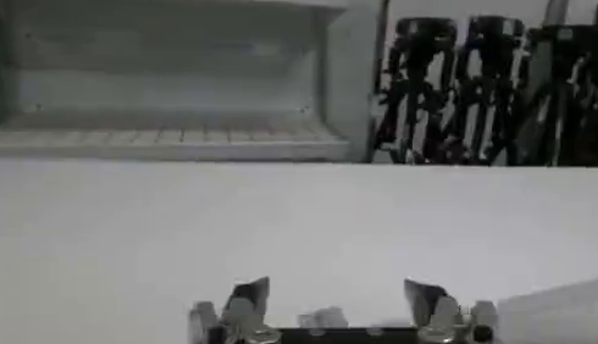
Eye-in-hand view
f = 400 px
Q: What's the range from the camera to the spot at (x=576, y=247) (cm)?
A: Approx. 42.6 centimeters.
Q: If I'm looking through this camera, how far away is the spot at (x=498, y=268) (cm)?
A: Approx. 37.5 centimeters.
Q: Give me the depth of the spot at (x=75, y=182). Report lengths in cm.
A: Approx. 54.1 centimeters.
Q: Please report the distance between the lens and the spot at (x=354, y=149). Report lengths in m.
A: Approx. 1.019 meters.
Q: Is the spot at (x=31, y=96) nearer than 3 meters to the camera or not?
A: Yep.
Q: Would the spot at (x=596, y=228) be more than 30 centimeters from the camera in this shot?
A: Yep.
